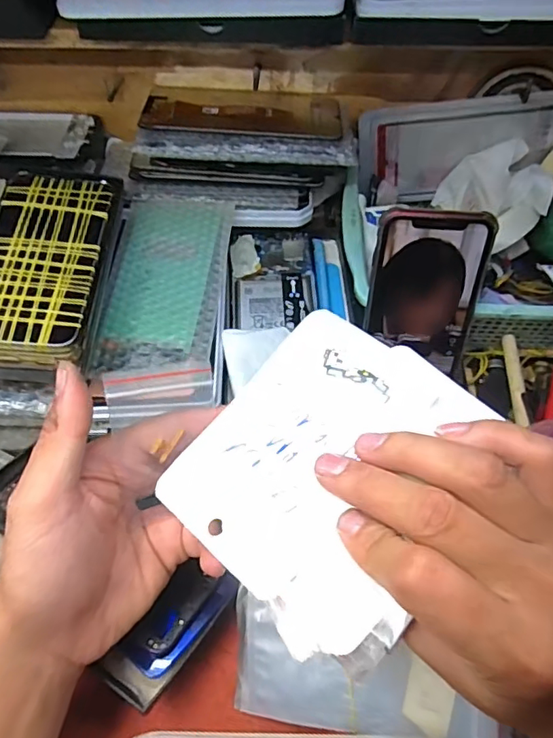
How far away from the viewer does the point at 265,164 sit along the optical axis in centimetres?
40.9

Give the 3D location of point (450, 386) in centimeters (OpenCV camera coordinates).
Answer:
(7.8, 0.8, 23.9)

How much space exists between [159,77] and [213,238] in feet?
0.511

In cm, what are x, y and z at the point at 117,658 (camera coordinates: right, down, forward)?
(-9.0, 16.4, 30.1)

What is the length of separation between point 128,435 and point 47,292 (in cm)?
12.8

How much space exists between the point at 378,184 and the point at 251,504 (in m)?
0.364

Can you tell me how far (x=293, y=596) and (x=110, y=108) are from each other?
43.9cm

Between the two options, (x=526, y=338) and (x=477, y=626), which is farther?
(x=526, y=338)

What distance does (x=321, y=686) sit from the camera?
292 mm

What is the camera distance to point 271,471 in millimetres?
239

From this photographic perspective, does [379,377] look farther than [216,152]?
No

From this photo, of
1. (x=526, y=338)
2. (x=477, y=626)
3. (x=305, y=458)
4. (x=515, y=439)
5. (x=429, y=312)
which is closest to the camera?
(x=477, y=626)

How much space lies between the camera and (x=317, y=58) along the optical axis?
1.403 feet

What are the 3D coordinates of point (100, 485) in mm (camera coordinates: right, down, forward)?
(-84, 56, 254)

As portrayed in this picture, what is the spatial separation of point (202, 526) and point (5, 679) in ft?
0.355

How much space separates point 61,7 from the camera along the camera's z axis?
0.330 meters

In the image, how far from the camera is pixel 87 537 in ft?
0.771

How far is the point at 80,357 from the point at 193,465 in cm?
12.3

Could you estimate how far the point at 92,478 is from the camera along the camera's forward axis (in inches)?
9.96

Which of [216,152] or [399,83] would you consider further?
[399,83]

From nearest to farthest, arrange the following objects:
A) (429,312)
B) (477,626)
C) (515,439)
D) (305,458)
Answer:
(477,626) → (515,439) → (305,458) → (429,312)

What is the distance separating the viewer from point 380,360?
0.804ft

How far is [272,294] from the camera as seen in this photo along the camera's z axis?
42.6cm
